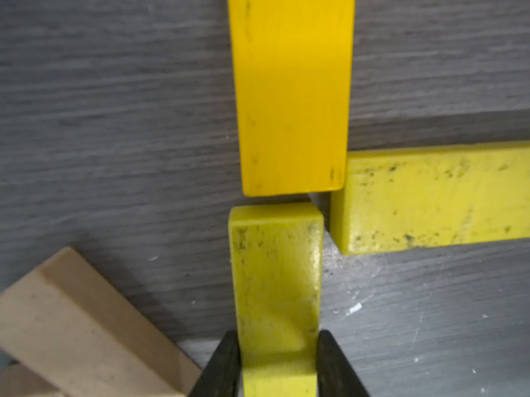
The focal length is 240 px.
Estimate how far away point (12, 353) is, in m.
0.074
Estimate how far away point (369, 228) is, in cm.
7.3
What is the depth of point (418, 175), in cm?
7.0
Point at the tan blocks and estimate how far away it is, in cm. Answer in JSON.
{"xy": [80, 330], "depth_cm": 7.5}
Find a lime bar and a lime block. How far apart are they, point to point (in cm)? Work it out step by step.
Lime bar: pixel (465, 195), depth ≈ 7.3 cm
Lime block: pixel (276, 270), depth ≈ 7.0 cm
Difference in the image plane ≈ 6.1 cm
Depth difference = 7.3 - 7.0 = 0.3 cm
Straight-line distance = √(difference in the image plane² + depth difference²) = √(6.1² + 0.3²) = 6.1 cm
